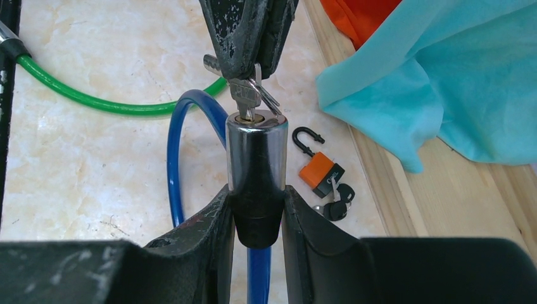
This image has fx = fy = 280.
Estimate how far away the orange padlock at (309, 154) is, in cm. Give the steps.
Actual span ≈ 8.9 cm
Edges: (294, 131), (332, 188)
Apparent span = √((332 − 294)² + (188 − 131)²) = 69 px
Depth = focal length × actual span / apparent span = 280 × 8.9 / 69 = 36.1 cm
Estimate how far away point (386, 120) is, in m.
0.33
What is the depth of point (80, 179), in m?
0.28
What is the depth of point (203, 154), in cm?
32.5
